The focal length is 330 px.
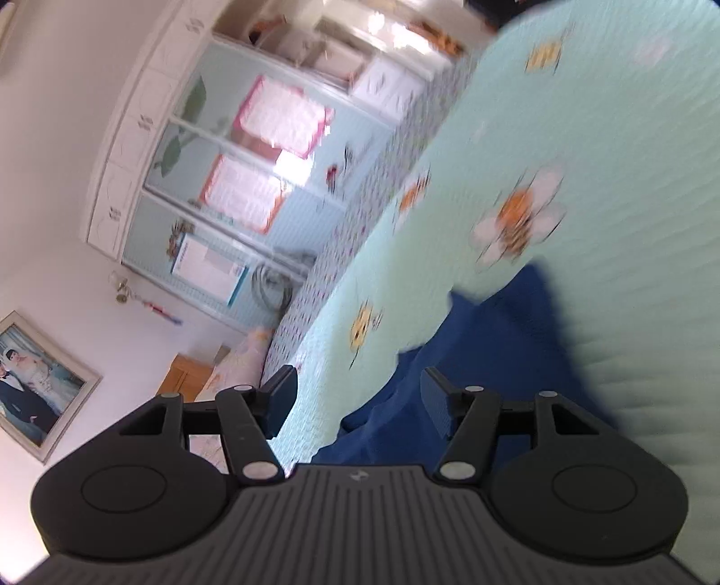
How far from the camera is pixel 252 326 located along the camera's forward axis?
2.821 m

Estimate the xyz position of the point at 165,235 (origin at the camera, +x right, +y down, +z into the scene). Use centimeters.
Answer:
(-162.2, -48.7, 242.9)

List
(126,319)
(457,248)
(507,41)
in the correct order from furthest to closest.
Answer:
(126,319)
(507,41)
(457,248)

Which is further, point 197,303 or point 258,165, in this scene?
point 197,303

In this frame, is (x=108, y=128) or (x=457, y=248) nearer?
(x=457, y=248)

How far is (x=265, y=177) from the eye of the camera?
2.322 meters

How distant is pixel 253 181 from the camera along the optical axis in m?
2.330

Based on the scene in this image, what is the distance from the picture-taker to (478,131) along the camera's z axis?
51.6 centimetres

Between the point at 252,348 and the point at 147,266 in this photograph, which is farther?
the point at 147,266

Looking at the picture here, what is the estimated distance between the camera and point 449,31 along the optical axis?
230.9 centimetres

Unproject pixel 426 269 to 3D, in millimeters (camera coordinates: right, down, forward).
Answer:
(93, -35, 467)

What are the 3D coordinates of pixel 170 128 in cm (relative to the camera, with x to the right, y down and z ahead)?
(-147.2, -128.5, 207.3)

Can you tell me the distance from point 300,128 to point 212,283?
1.442 meters

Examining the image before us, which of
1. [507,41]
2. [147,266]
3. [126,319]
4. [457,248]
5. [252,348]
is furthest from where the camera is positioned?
[147,266]

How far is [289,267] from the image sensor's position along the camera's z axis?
2.627m

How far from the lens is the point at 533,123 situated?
35.3 centimetres

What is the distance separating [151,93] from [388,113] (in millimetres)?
1860

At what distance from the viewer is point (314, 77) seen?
2009mm

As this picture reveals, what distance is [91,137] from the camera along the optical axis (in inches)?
72.99

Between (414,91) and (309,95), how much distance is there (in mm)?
750

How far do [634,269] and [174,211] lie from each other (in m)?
2.833

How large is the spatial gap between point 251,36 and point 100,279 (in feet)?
7.541

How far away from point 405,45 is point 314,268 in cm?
342.7
